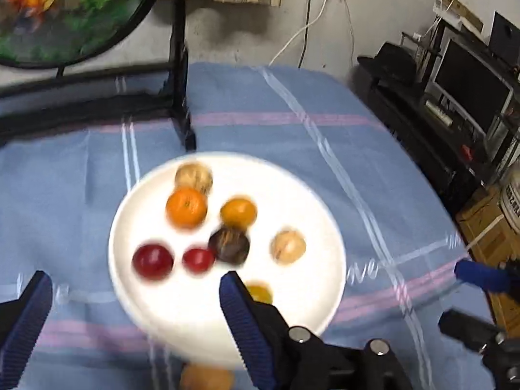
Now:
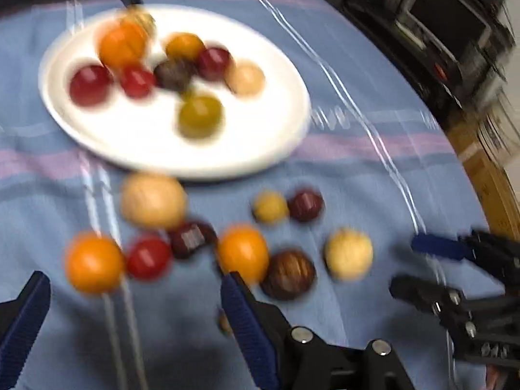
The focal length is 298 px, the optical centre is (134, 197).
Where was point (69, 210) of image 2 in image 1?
[136, 380]
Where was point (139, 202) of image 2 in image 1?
[197, 387]
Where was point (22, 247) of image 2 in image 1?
out of view
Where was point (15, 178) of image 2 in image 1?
[87, 347]
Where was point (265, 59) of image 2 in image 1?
[311, 218]
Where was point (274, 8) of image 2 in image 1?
[319, 135]
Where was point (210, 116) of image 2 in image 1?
hidden
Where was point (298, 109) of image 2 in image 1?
[335, 281]
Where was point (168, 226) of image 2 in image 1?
out of view
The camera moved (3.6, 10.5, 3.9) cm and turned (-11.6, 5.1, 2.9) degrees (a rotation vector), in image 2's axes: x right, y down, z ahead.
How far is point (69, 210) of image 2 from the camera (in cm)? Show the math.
Match in image 1: (136, 380)
Lens distortion: too large to triangulate
Estimated depth: about 21.7 cm
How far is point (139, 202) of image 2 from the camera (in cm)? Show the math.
Match in image 1: (197, 387)
Lens distortion: too large to triangulate
Estimated depth: about 19.3 cm
